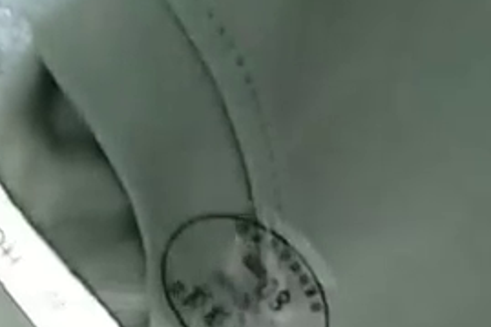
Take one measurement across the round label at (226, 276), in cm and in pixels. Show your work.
Physical span ≈ 2.8 cm
Endpoints: (165, 257), (327, 309)
Span in pixels = sqrt((327 - 165)^2 + (309 - 257)^2) = 170 px
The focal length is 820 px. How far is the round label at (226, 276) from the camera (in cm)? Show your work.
Distance from the camera = focal length * physical span / span in pixels = 820 * 2.8 / 170 = 13.5 cm
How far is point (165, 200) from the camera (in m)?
0.130
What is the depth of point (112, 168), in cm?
13.0
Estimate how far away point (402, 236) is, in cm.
13.3
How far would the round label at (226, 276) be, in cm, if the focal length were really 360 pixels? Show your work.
Distance from the camera = focal length * physical span / span in pixels = 360 * 2.8 / 170 = 5.9 cm
